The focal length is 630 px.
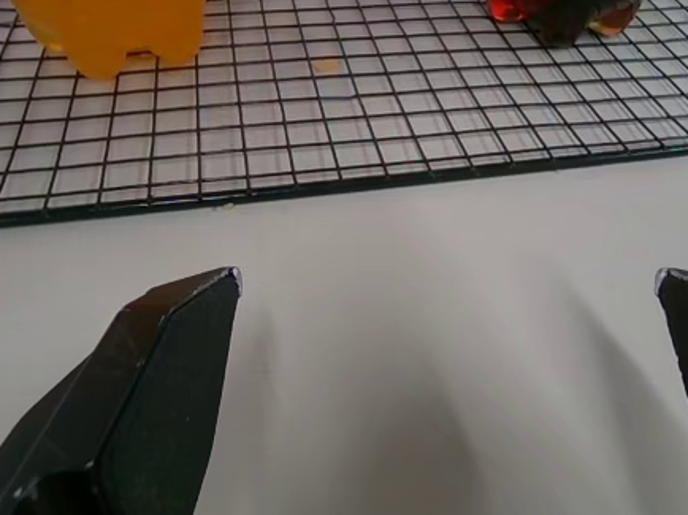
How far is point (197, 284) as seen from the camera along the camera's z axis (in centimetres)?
9.4

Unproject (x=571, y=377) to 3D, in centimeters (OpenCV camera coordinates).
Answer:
(5.1, 2.7, 13.6)

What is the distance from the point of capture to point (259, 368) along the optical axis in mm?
137

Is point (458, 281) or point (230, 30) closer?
point (458, 281)

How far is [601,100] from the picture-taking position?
0.693 ft

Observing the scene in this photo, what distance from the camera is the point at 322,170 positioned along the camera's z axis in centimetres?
18.1

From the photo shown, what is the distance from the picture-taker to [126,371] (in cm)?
7.0

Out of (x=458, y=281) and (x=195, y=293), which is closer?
(x=195, y=293)

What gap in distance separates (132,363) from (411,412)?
7.3 cm

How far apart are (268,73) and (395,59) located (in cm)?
4.6

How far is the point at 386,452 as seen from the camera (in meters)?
0.12

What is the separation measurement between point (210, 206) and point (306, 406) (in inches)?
2.68

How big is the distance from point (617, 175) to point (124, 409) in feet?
0.55

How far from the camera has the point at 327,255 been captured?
161 millimetres

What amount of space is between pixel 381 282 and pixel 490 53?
0.12m

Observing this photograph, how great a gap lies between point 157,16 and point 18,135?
0.06 m

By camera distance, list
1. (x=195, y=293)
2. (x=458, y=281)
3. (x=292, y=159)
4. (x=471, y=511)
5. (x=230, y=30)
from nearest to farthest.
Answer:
(x=195, y=293), (x=471, y=511), (x=458, y=281), (x=292, y=159), (x=230, y=30)

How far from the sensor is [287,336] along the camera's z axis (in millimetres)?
143

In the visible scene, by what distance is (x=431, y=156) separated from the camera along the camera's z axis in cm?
18.9

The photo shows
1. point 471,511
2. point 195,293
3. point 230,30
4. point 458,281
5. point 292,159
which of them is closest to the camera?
point 195,293

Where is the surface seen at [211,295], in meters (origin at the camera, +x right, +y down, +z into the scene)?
(-0.019, 0.006, 0.095)

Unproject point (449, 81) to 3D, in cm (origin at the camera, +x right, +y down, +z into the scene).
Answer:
(3.7, -6.2, 21.9)

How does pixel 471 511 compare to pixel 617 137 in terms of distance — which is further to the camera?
pixel 617 137
